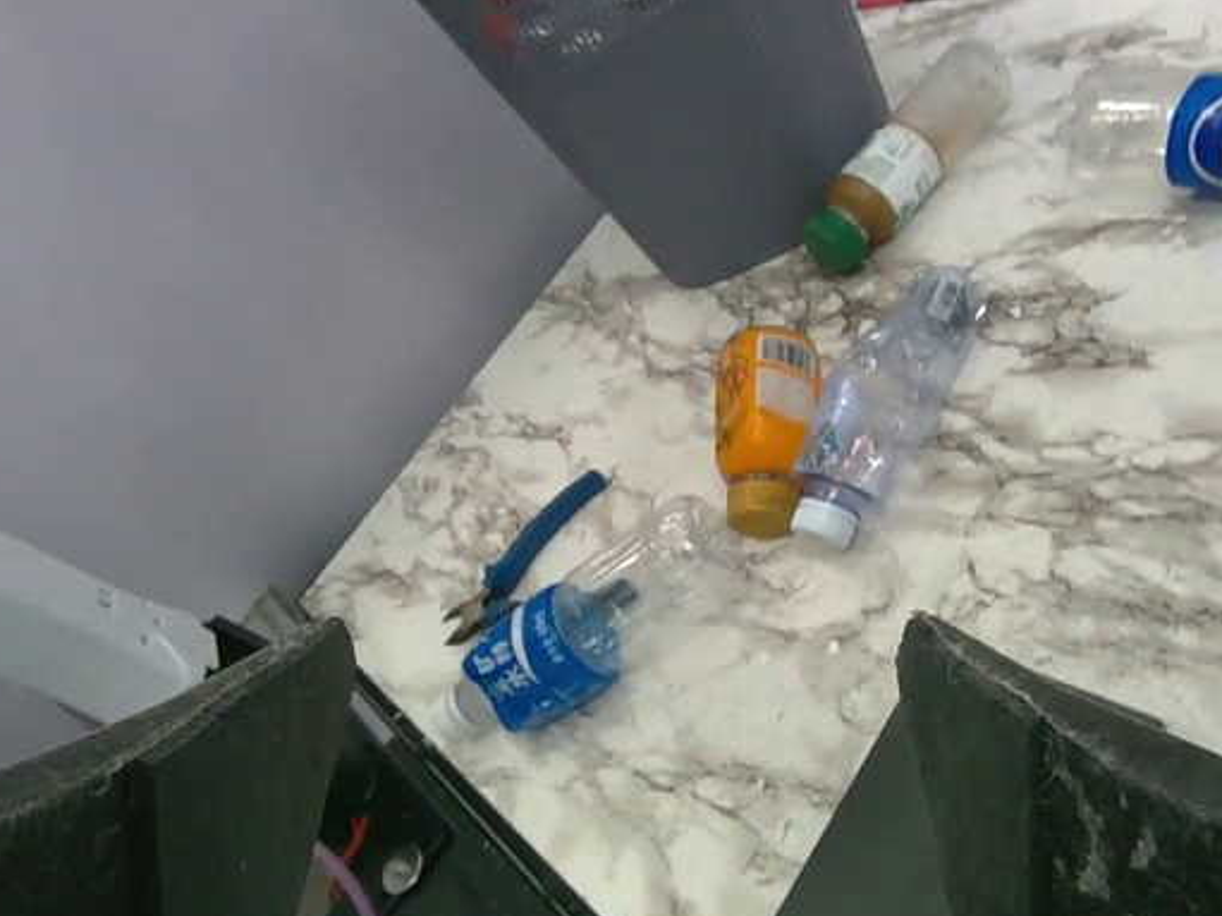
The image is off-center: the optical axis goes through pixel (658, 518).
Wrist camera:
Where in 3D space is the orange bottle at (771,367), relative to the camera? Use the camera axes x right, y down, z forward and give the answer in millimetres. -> 64, -86, 530
